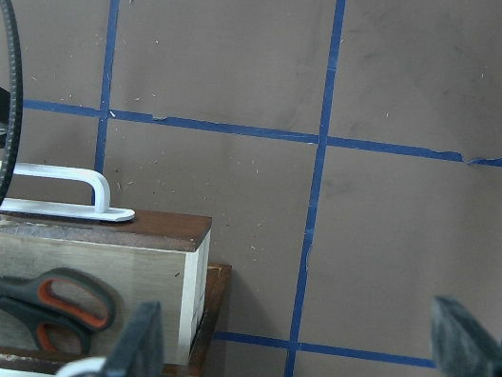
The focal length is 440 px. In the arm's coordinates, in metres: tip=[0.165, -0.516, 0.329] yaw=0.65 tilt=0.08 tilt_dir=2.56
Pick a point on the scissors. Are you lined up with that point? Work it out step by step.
Scissors: at (37, 301)
Where the gripper would land: (282, 193)
Error right in the picture ≈ -0.179 m
Error up in the picture ≈ -0.052 m
Picture right, in the arm's axes = (cos(yaw), sin(yaw)) = (cos(0.65), sin(0.65)) = (0.796, 0.605)
Picture up, in the arm's axes = (-sin(yaw), cos(yaw)) = (-0.605, 0.796)
Move = error right · picture right + error up · picture up = -0.179 · (0.796, 0.605) + (-0.052) · (-0.605, 0.796) = (-0.111, -0.150) m
Goal = tip + move = (0.165, -0.516) + (-0.111, -0.150) = (0.054, -0.666) m
Distance to move = √((-0.111)² + (-0.150)²) = 0.187 m
Lined up (within 0.02 m)? 0.187 ≥ 0.02, so no
